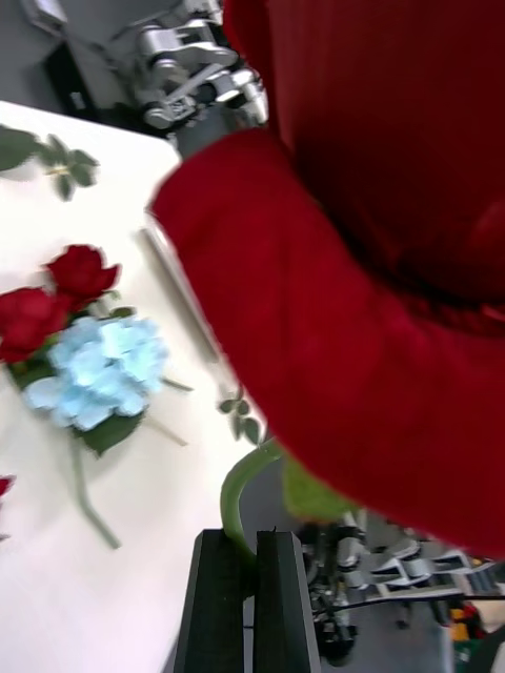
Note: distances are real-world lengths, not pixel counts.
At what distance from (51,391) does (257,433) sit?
0.514m

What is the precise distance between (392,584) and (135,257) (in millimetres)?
2316

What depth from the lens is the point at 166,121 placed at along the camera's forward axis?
87.79 inches

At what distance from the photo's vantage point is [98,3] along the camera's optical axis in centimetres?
256.6

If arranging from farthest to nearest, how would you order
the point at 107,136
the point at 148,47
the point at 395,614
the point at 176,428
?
the point at 395,614 → the point at 148,47 → the point at 107,136 → the point at 176,428

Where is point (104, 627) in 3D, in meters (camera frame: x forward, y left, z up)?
(0.427, 0.152, -0.305)

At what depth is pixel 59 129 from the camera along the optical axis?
684mm

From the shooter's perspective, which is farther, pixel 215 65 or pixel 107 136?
pixel 215 65

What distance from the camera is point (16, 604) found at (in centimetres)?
36.3

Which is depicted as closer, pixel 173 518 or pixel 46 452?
pixel 46 452

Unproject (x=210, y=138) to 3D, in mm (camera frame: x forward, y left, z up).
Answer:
(3987, 381, 1931)

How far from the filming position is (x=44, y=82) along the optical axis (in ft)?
6.662

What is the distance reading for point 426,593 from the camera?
2.886 metres

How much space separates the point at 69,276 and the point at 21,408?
0.176 metres

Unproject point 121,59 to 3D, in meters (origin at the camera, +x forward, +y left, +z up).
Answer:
(2.355, 0.742, 1.604)

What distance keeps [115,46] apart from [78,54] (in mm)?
528

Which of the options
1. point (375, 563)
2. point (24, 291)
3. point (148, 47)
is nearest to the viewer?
point (24, 291)

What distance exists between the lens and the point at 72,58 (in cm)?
195.7

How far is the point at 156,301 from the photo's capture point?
0.743m

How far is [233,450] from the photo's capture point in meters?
0.783

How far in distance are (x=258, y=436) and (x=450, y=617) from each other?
12.096 ft

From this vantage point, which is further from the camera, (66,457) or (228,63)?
(228,63)

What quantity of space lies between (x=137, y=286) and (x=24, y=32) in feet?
7.115
